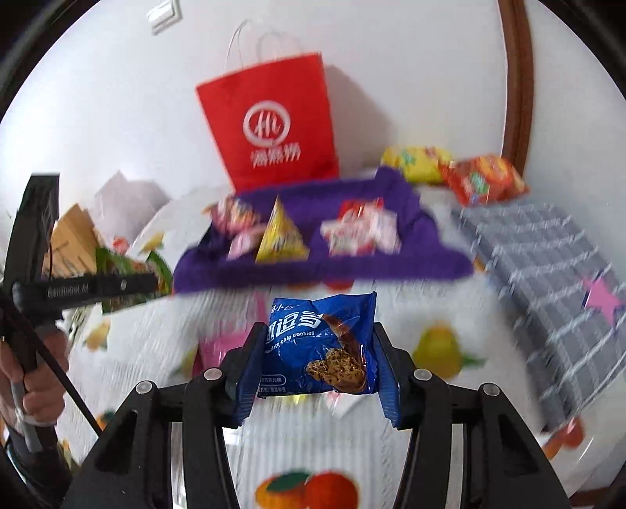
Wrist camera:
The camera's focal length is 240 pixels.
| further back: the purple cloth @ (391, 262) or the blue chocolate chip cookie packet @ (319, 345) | purple cloth |
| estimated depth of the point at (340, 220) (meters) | 0.357 |
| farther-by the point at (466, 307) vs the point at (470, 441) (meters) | 0.177 |
